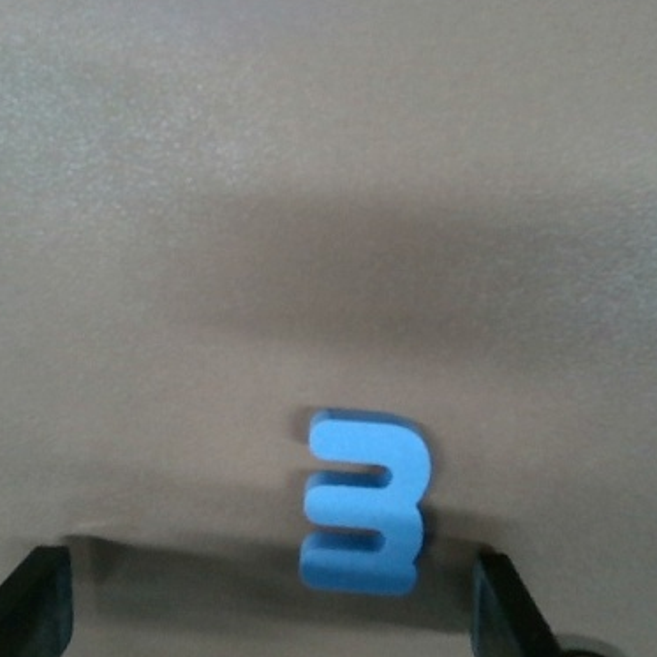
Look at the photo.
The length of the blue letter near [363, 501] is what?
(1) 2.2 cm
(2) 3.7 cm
2
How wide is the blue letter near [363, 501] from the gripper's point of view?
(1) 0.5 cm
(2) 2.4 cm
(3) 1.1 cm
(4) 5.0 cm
2
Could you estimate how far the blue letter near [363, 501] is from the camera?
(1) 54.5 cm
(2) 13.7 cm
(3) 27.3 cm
2
